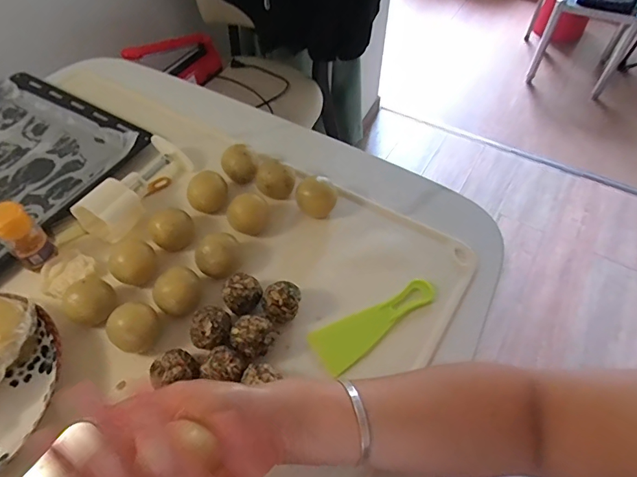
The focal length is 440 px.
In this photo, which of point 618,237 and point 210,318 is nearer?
point 210,318

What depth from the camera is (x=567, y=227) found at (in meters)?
1.29

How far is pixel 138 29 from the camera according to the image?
4.485 ft

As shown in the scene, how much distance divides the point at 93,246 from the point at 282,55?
87.6 cm

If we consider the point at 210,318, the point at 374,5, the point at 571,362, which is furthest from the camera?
the point at 571,362

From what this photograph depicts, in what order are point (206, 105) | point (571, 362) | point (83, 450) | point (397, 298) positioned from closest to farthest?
point (83, 450)
point (397, 298)
point (206, 105)
point (571, 362)

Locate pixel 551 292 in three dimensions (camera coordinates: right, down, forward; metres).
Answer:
(0.608, 0.139, 1.200)

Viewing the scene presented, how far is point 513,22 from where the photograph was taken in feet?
5.73

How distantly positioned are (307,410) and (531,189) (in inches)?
48.27

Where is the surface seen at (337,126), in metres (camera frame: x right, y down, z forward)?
(0.054, -0.344, 1.348)

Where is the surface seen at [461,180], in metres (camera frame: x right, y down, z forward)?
(0.471, -0.195, 1.491)

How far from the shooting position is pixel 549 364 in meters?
1.18

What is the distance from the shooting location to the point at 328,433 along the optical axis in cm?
31.8

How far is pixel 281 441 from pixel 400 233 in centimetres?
28.2

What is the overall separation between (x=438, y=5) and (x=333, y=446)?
76.81 inches

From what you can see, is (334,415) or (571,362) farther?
(571,362)

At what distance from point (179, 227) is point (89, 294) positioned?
0.362 feet

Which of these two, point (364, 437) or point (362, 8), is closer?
point (364, 437)

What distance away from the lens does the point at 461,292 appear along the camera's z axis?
46.3cm

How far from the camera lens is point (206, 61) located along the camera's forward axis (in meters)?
1.18

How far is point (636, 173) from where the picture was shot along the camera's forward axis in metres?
1.53

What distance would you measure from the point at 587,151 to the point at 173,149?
1.47m

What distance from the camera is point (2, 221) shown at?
1.375 feet
